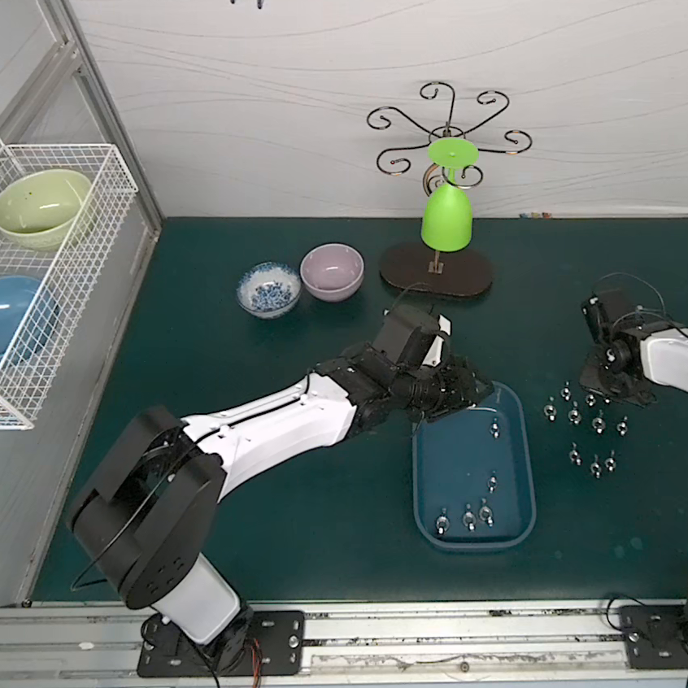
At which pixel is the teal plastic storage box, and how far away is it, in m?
(475, 466), 0.896 m
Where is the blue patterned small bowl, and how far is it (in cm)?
(266, 291), 110.4 cm
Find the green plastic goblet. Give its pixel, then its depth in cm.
(447, 209), 92.7 cm
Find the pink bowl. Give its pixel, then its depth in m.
(333, 272), 1.103 m
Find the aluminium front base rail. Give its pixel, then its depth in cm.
(589, 637), 77.1 cm
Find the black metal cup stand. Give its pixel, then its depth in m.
(445, 263), 1.137 m
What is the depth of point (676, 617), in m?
0.766
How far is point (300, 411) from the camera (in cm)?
56.6
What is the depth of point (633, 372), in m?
0.733
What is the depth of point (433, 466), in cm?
89.2
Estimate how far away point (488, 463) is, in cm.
90.3
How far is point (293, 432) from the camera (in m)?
0.549
